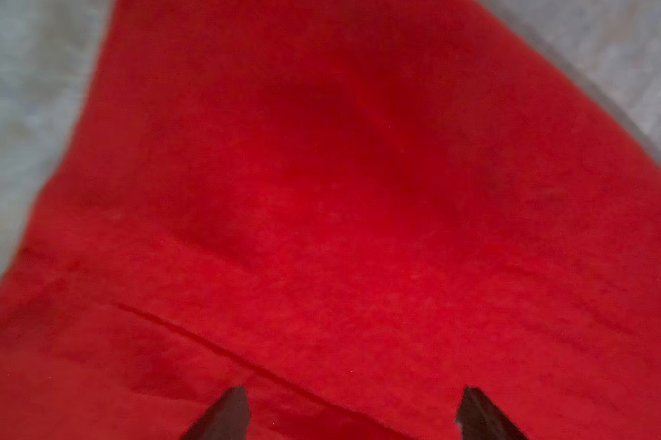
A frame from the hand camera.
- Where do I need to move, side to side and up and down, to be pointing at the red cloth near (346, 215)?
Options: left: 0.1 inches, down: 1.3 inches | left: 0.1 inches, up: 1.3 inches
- left: 0.1 inches, up: 1.3 inches
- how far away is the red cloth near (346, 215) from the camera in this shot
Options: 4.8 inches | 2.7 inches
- 4.8 inches
